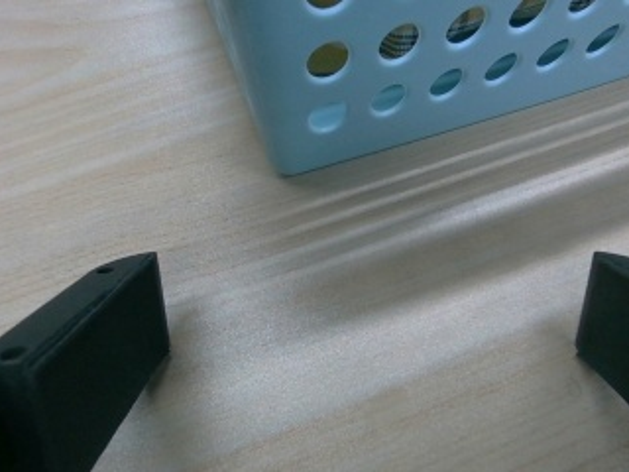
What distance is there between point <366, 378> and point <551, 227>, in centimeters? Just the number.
7.1
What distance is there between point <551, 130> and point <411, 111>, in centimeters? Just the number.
5.2
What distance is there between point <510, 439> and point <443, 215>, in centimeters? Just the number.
6.3
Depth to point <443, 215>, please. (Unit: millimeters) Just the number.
129
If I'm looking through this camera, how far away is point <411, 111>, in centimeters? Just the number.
12.8
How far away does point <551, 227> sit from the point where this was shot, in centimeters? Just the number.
12.4
